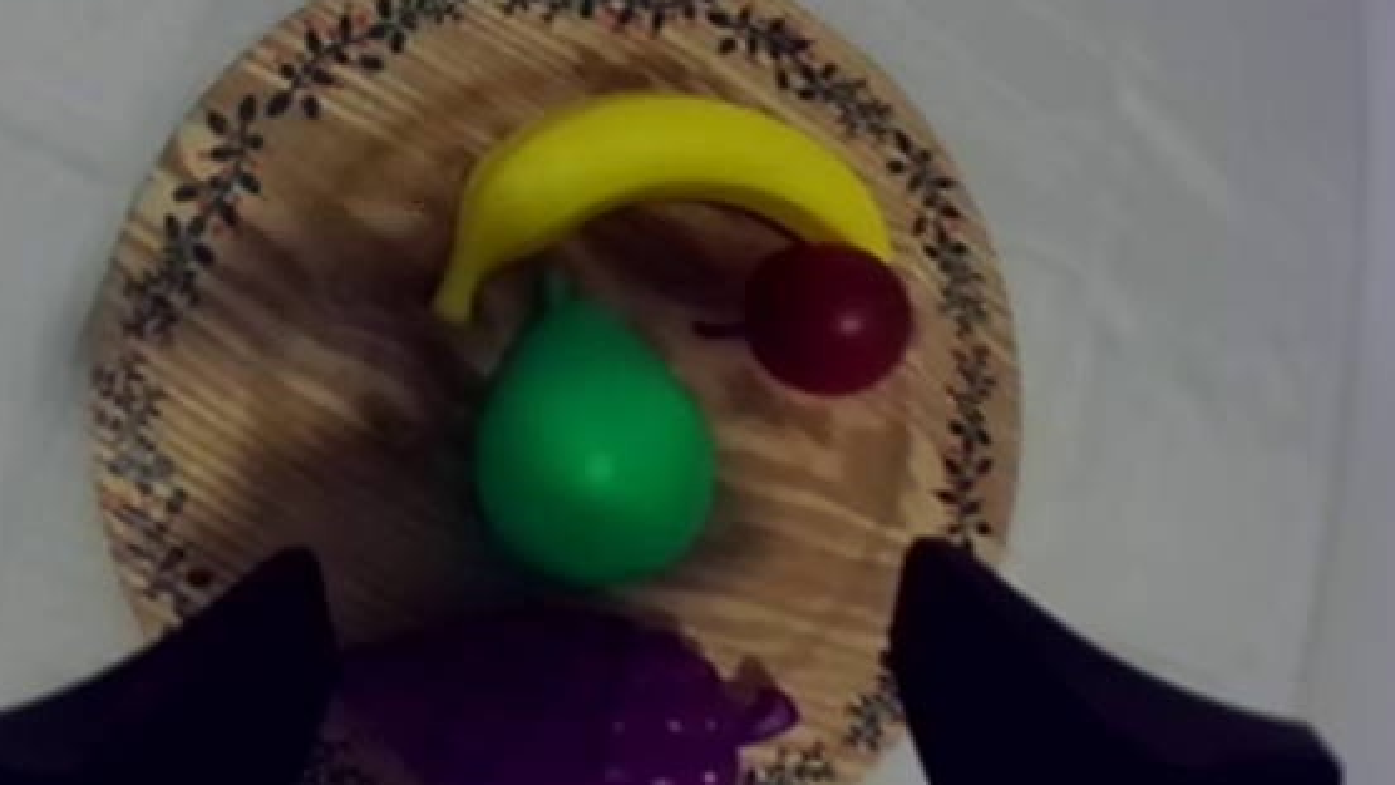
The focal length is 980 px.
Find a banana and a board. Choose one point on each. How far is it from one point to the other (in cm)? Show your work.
Banana: pixel (648, 164), depth: about 27.5 cm
Board: pixel (282, 307), depth: about 26.2 cm
Offset in the image plane: about 11.1 cm
Depth offset = 27.5 - 26.2 = 1.3 cm
Distance = sqrt(offset in the image plane^2 + depth offset^2) = sqrt(11.1^2 + 1.3^2) = 11.2 cm
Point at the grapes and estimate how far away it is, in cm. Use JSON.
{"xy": [535, 718], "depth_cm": 23.3}
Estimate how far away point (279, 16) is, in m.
0.27
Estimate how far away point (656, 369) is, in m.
0.26
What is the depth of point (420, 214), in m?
0.28
